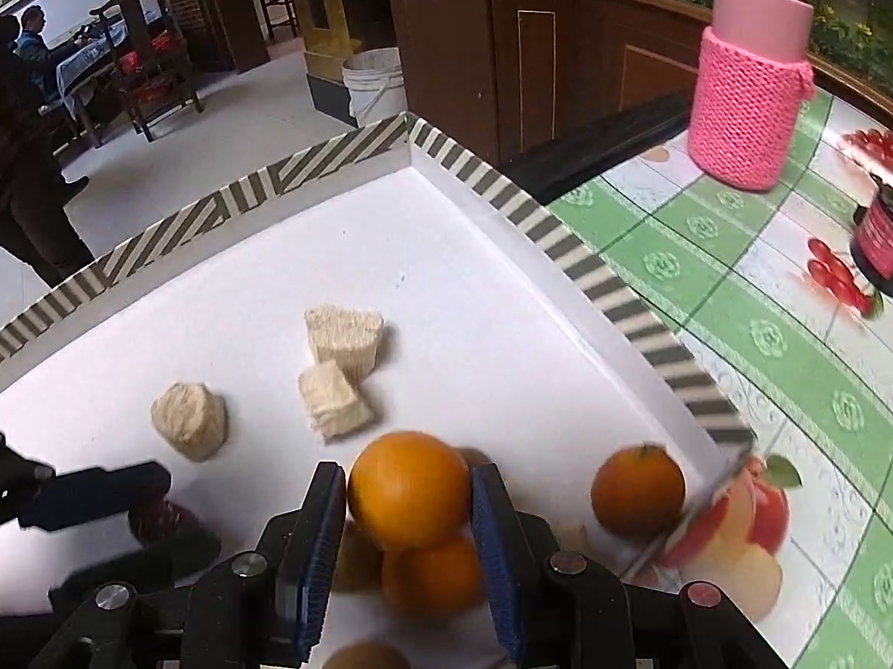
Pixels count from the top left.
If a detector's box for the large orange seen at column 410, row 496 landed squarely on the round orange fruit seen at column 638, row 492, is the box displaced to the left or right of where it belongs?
Right

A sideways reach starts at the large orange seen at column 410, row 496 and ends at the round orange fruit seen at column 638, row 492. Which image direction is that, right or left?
Right

